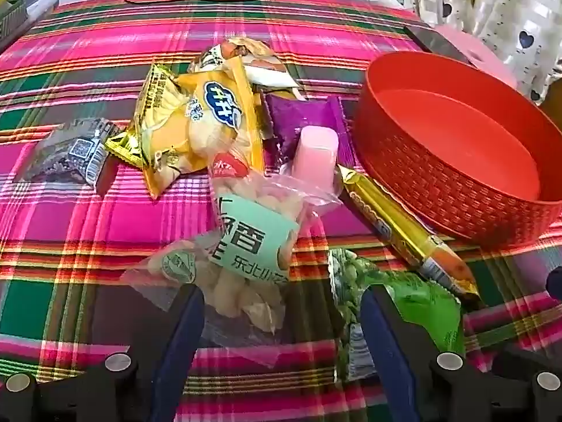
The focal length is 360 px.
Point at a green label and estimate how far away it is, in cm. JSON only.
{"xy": [250, 243], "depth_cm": 15.5}
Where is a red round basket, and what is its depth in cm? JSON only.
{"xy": [449, 138], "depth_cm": 31.0}
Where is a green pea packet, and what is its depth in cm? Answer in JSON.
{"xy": [424, 303], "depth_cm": 15.2}
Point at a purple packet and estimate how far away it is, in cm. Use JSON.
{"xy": [288, 115], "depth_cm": 25.0}
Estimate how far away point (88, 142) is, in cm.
22.1
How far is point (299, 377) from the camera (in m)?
0.160
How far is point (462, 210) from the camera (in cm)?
21.1
